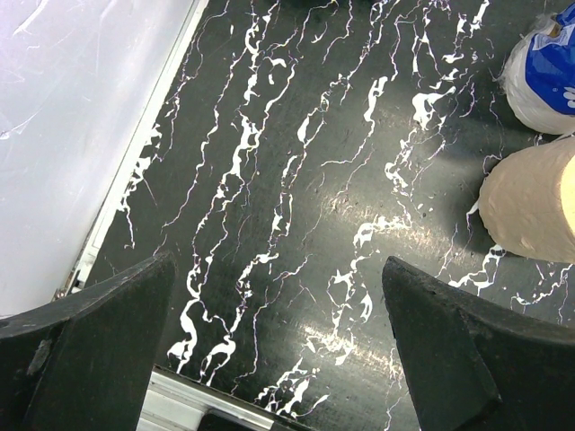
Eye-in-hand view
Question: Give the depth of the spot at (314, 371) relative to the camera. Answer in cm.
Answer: 35.9

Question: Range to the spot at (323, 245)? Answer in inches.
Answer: 14.4

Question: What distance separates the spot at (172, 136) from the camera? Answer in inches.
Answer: 14.6

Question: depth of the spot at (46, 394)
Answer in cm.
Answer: 6.9

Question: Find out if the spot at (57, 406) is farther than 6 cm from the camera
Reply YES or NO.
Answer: YES

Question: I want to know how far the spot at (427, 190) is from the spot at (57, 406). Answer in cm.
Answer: 36.2

